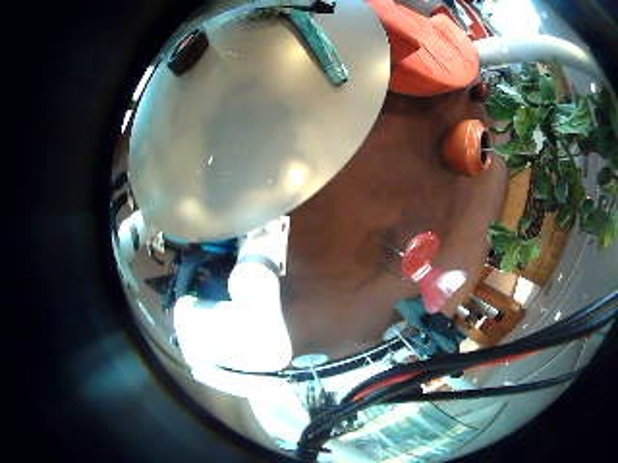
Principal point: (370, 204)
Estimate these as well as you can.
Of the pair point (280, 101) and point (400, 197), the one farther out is point (400, 197).
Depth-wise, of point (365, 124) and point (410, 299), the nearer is point (365, 124).
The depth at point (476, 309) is 421.6 centimetres.
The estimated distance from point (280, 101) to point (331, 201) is 92.8 centimetres.
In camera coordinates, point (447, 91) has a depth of 111.9 centimetres.
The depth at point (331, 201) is 112.1 centimetres.
